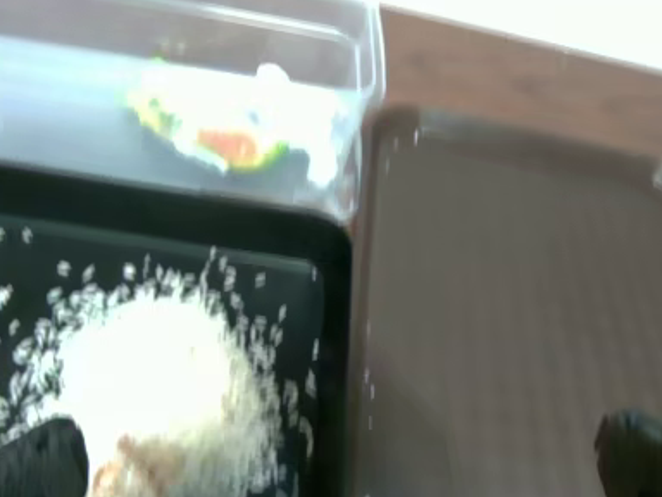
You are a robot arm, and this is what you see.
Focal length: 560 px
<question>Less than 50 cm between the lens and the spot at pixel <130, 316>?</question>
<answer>Yep</answer>
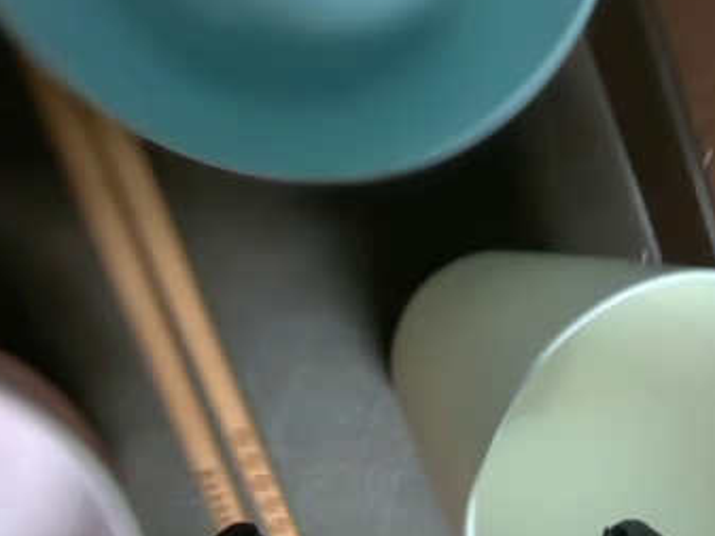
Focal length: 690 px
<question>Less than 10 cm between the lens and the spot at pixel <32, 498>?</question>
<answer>Nope</answer>
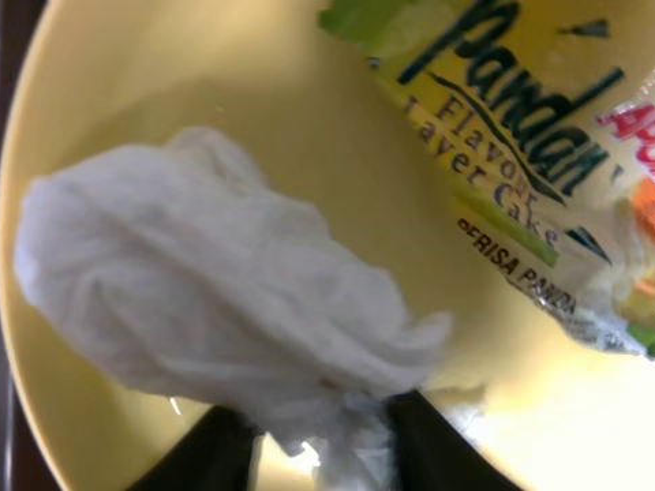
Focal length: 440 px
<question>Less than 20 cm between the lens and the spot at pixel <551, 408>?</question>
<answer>Yep</answer>
